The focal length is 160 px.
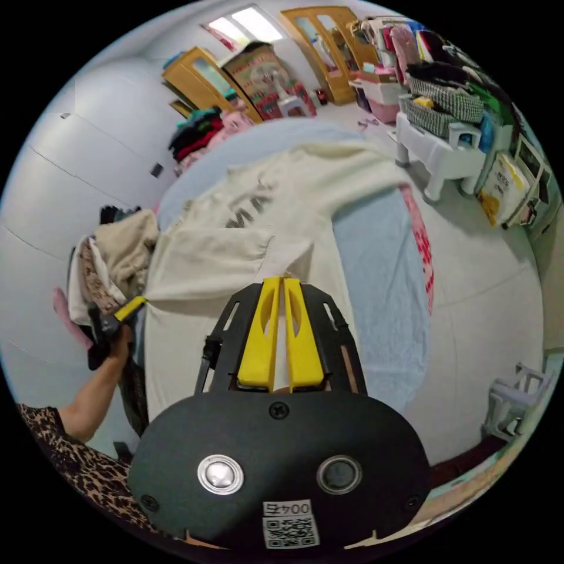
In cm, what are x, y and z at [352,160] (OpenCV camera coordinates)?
(12.9, -23.2, 23.4)

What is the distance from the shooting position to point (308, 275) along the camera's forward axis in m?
0.22

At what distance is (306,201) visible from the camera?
24.6 centimetres

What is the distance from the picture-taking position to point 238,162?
1.381ft

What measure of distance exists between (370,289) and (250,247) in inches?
7.66

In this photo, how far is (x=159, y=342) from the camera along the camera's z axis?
36.0cm

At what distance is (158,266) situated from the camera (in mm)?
447

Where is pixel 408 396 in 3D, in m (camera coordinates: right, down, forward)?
(0.139, 0.121, 0.124)

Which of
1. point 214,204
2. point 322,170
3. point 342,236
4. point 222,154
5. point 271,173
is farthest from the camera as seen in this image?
point 222,154

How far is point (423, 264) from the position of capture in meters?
0.15

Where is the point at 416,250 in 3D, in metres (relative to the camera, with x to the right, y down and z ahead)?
(0.166, -0.044, 0.161)

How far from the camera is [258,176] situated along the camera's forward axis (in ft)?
1.11

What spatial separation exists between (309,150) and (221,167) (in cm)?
36.3

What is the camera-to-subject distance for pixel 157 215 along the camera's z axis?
69.6cm

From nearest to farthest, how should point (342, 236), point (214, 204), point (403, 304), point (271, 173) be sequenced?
point (403, 304) → point (342, 236) → point (271, 173) → point (214, 204)

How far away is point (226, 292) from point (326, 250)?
174 mm

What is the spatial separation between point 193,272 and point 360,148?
0.42m

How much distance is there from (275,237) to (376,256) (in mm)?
150

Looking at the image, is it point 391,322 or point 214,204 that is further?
point 214,204

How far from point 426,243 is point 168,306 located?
0.54 meters

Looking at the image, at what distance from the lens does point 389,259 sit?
173 millimetres

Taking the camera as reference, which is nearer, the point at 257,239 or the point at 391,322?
the point at 391,322

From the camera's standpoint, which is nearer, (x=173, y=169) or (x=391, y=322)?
(x=391, y=322)
